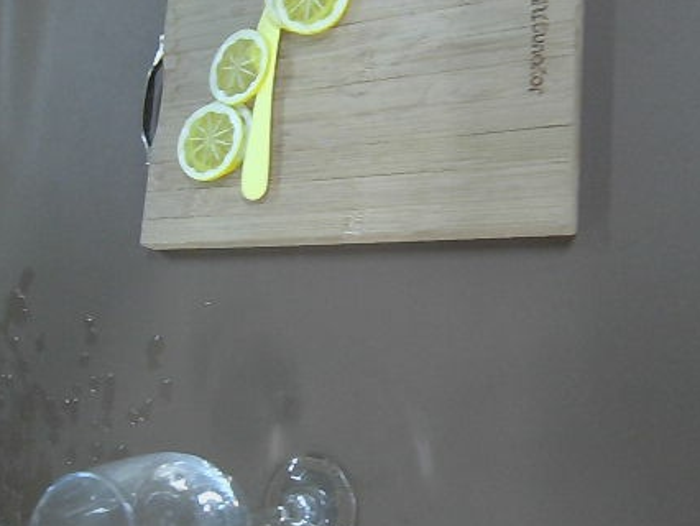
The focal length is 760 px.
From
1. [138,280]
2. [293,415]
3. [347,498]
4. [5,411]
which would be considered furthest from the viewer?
[5,411]

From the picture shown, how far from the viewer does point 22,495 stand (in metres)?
0.623

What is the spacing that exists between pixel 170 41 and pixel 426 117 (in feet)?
0.791

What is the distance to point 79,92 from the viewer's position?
0.685m

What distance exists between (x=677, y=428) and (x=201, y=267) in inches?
13.90

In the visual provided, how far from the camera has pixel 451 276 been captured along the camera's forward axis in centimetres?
48.4

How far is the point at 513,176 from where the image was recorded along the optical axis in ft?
1.515

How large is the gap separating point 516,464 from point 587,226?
0.148m

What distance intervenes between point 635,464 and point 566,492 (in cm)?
4.2

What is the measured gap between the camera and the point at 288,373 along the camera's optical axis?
20.74 inches

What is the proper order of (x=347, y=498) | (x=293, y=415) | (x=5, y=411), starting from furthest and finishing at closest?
1. (x=5, y=411)
2. (x=293, y=415)
3. (x=347, y=498)

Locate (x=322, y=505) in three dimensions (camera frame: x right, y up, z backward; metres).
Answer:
(-0.018, -0.159, -0.493)

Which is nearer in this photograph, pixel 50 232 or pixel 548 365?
pixel 548 365

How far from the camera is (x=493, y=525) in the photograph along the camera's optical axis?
0.438 meters

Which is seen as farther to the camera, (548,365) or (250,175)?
(250,175)

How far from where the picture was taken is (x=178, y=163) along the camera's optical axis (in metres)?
0.590

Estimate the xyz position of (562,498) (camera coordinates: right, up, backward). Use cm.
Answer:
(12.2, -13.5, -42.3)

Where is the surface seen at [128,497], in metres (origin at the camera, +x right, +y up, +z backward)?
(-0.098, -0.105, -0.340)

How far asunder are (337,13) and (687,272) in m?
0.292

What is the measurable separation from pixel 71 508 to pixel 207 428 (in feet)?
0.686

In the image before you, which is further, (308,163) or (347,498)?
(308,163)

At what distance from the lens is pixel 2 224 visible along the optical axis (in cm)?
69.9

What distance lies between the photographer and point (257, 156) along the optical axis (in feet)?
1.791
